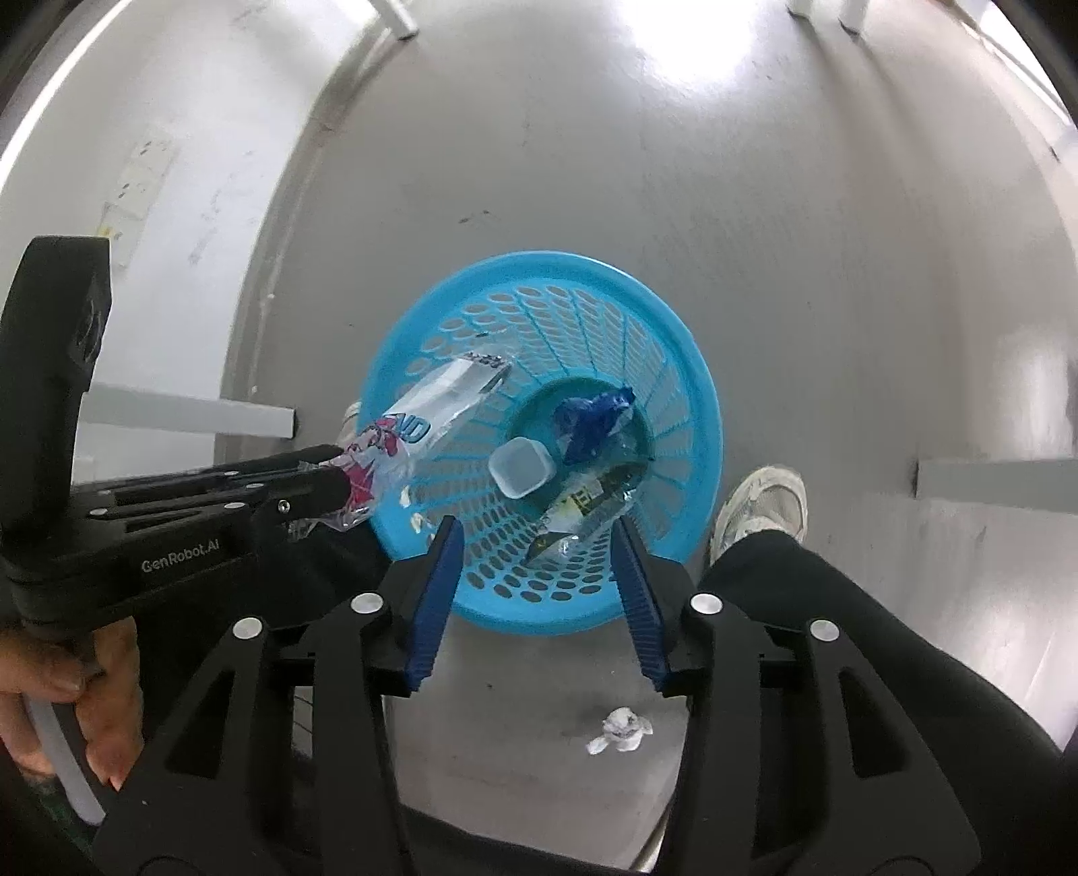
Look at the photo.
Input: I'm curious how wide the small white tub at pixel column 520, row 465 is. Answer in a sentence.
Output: My estimate is 0.072m.
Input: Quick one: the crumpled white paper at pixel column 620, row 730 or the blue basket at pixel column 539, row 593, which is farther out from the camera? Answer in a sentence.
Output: That would be the crumpled white paper.
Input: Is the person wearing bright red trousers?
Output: No, the person's trousers are black.
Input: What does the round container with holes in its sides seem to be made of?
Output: It seems to be made of plastic.
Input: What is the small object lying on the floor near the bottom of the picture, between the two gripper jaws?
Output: A crumpled piece of white tissue or paper
